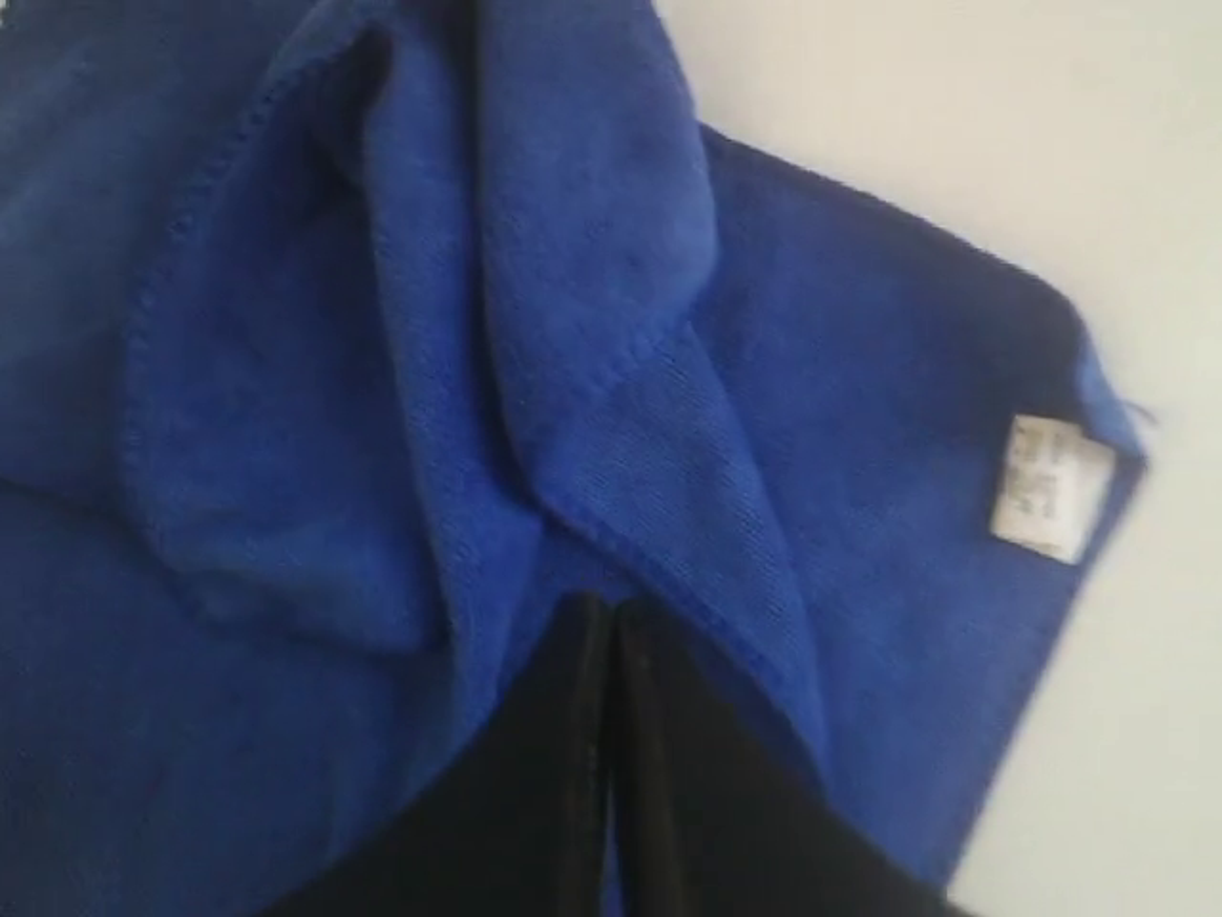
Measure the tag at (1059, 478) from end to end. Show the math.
Physical size ≈ 2.8 cm
Edges: (1044, 555), (1071, 422)
Apparent size = sqrt((1071 - 1044)^2 + (555 - 422)^2) = 136 px
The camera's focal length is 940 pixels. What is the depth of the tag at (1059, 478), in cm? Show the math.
Depth = focal length * physical size / apparent size = 940 * 2.8 / 136 = 19.4 cm
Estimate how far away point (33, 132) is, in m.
0.229
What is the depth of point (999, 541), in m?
0.196
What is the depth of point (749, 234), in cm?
21.1
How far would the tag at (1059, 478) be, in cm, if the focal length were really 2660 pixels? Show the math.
Depth = focal length * physical size / apparent size = 2660 * 2.8 / 136 = 54.8 cm
